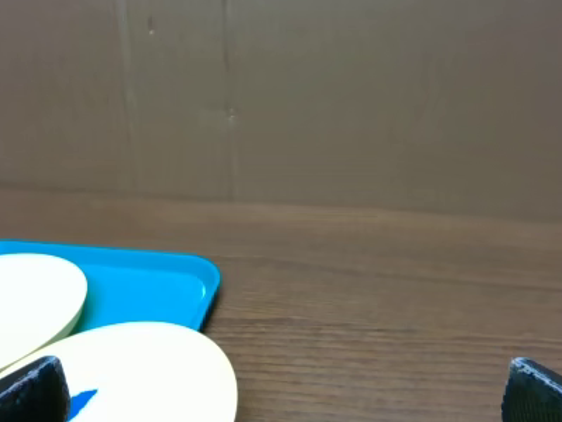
- is the spot at pixel (102, 170) closer than 0.3 metres to the camera
(yes/no)
- no
- Along the viewing direction, how far away is the spot at pixel (333, 9), in metres? Answer in a sentence.
- In this image, the depth of the spot at pixel (333, 9) is roughly 0.535 metres.
- What is the Euclidean distance between the spot at pixel (17, 163) and the spot at pixel (333, 9), in metres? Answer in a sentence.
- The spot at pixel (333, 9) lies at a distance from the spot at pixel (17, 163) of about 0.516 metres.
- Please tell me the depth of the spot at pixel (65, 37) as seen from the camera. In metres, please. Answer in a sentence.
- Seen from the camera, the spot at pixel (65, 37) lies at a depth of 0.607 metres.
- Report the depth value at the spot at pixel (513, 38). In metres, please. Answer in a sentence.
- From where the picture was taken, the spot at pixel (513, 38) is about 0.511 metres away.
